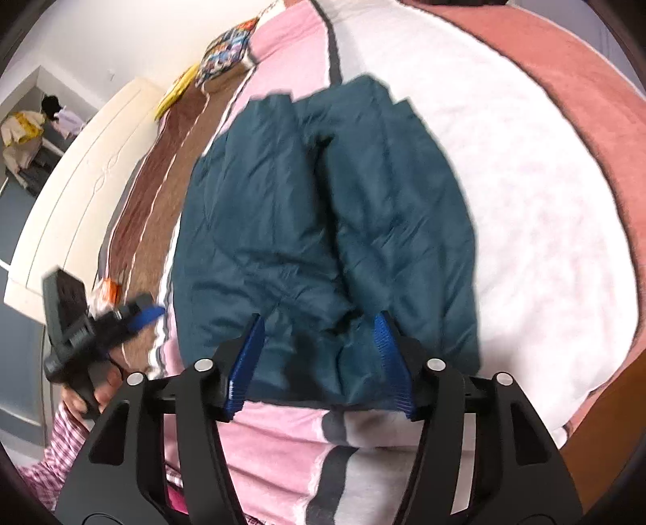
Prompt: Camera-to-pixel [219, 362] range (millimetres)?
Response: 77 mm.

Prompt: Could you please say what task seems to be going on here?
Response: Someone seems to be using hand-held grippers to fold or arrange a dark teal padded item on a bed.

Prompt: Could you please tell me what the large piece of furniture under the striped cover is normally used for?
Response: Sleeping or resting on

Prompt: Depth ordering question: pixel [119, 172] in front of the spot seen at [226, 57] relative to the camera? Answer yes or no.
Response: No

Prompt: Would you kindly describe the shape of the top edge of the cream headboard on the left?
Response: Gently curved

Prompt: How far away from the viewer does pixel [485, 241] sit (millimetres)?
Response: The camera is 183 mm from pixel [485, 241].

